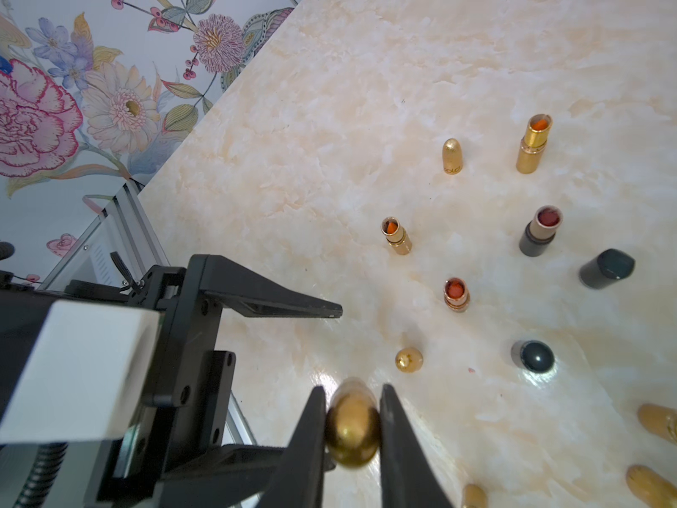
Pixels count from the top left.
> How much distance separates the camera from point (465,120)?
30.0 cm.
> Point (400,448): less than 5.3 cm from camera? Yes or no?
No.
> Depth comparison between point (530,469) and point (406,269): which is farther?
Point (406,269).
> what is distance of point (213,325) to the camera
15.3 cm.
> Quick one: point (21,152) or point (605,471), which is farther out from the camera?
Point (21,152).
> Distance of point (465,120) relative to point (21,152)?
62.4 cm.
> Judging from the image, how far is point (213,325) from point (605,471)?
27.1 cm.
